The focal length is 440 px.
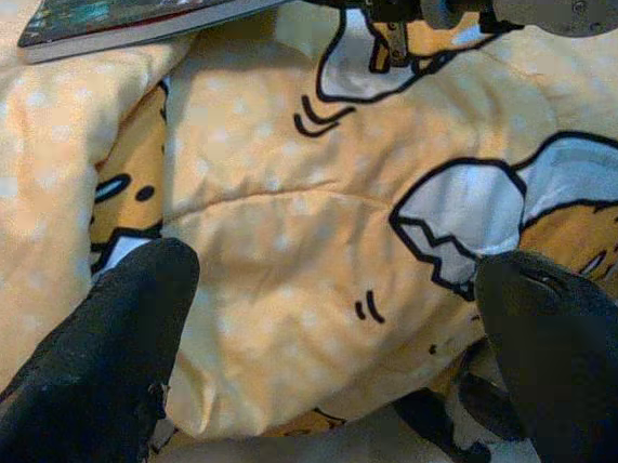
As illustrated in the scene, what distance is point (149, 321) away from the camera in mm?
77

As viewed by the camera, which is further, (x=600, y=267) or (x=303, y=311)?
(x=600, y=267)

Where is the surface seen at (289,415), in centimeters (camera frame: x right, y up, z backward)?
(-1.5, -14.2, -34.0)

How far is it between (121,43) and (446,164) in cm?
22.9

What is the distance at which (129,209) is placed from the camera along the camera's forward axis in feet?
0.837

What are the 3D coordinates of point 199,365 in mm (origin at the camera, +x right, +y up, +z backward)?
(-75, -92, -301)

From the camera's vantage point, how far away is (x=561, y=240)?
364 millimetres

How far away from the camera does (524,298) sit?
85 mm

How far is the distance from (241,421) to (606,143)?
345mm

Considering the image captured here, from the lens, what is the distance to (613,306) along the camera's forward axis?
7.5 cm

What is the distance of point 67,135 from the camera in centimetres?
23.8

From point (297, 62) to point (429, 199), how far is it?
0.446ft

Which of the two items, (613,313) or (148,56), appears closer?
(613,313)

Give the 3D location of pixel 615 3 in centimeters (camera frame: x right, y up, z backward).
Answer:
(13.1, 9.8, -19.1)

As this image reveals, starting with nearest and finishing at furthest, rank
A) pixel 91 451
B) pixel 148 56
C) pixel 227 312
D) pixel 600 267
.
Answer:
pixel 91 451, pixel 148 56, pixel 227 312, pixel 600 267

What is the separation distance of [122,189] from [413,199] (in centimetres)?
19.1

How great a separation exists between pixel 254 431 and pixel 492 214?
238 mm

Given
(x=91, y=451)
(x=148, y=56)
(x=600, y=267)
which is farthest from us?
(x=600, y=267)

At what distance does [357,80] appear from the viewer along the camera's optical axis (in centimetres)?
31.7

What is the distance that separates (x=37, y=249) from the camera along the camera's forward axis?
0.764ft

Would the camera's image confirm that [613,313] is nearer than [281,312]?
Yes

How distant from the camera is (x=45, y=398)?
0.179 ft

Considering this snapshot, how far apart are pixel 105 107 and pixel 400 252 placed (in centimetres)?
21.1
